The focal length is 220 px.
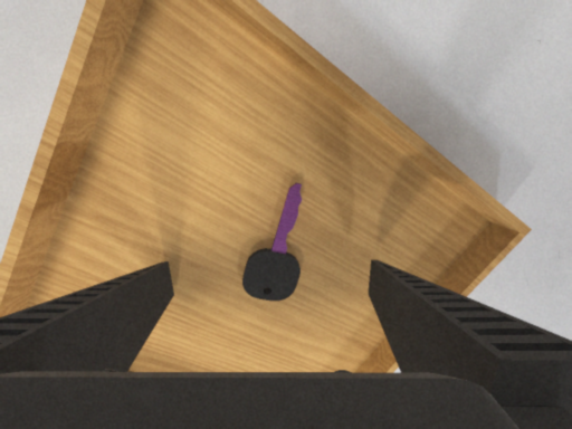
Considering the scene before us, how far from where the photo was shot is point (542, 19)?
84 millimetres

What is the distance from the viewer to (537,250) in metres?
0.119

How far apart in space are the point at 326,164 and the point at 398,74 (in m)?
0.044

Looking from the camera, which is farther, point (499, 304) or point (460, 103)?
point (499, 304)

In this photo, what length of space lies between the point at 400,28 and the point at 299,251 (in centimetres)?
9.6

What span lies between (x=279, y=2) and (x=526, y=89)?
0.107 m

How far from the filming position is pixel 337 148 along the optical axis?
88mm

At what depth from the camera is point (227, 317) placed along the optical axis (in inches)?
4.29

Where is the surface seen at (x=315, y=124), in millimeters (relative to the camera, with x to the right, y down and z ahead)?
(12, -35, 85)

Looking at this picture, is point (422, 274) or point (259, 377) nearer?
point (259, 377)

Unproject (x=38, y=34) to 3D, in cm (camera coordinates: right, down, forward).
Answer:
(-8.1, -5.9, 7.1)

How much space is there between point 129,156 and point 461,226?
150 mm

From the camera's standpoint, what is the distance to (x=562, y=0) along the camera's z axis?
8.2cm

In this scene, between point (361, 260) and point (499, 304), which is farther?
point (499, 304)

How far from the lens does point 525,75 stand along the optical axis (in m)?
0.089

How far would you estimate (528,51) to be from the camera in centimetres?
8.7

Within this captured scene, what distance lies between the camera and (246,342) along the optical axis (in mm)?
115
